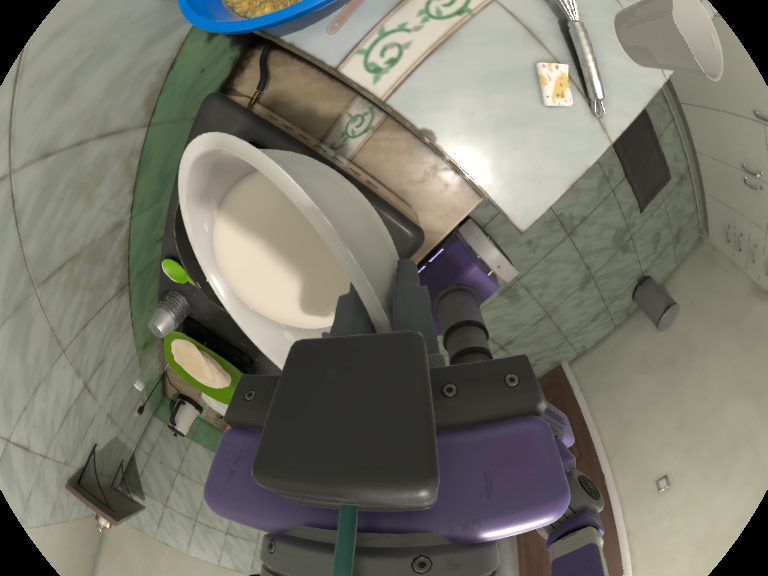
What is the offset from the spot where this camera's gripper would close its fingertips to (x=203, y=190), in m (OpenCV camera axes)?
(-0.148, -0.075, 0.008)

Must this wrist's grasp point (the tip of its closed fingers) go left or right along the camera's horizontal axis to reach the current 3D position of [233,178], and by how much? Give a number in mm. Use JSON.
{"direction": "left", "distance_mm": 125}

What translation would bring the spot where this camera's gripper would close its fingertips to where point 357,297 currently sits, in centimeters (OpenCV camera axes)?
(-1.5, 0.9, -3.5)

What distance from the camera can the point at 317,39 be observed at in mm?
191

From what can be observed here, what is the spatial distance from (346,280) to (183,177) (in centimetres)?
16.5

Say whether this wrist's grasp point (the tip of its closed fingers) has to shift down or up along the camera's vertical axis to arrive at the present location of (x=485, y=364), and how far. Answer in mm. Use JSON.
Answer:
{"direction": "down", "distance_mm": 26}

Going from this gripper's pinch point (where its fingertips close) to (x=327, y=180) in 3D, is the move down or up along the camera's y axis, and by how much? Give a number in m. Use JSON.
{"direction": "up", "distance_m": 0.049}

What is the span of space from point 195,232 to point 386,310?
7.97 inches

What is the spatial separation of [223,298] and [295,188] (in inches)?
8.64

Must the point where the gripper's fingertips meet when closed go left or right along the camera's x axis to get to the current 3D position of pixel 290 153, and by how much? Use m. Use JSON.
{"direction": "left", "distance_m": 0.055}

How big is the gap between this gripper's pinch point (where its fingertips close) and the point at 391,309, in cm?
3.1

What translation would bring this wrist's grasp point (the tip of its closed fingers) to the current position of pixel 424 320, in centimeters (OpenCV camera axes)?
(1.4, 1.7, -5.5)

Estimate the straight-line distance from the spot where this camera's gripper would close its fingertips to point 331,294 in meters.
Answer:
0.10

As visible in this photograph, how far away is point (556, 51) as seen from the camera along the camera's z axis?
0.17m

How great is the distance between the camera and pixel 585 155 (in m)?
0.24

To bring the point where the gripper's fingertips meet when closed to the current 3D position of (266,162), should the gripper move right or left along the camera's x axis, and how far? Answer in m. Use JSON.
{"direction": "left", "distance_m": 0.047}

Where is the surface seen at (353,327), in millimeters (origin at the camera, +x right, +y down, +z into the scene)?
(-13, 16, 106)

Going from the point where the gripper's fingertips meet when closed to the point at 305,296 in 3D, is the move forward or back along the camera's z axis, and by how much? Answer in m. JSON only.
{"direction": "forward", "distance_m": 0.090}

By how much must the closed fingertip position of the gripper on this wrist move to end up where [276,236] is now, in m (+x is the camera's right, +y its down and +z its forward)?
(-0.096, -0.041, 0.055)

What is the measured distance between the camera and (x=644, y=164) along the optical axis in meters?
0.84
